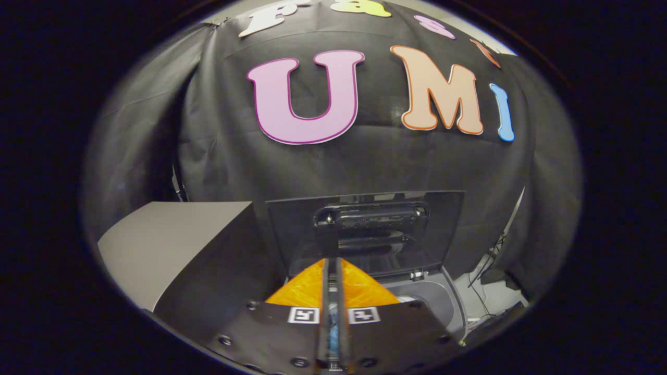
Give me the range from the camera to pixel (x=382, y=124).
0.371 metres
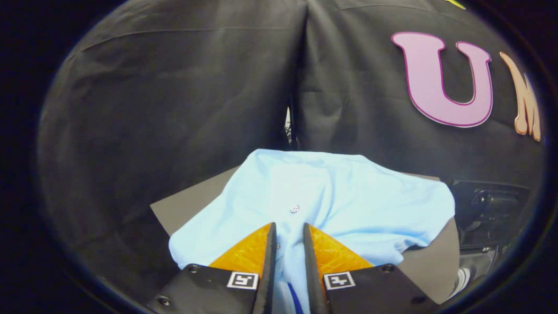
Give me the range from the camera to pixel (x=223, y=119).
0.343 metres
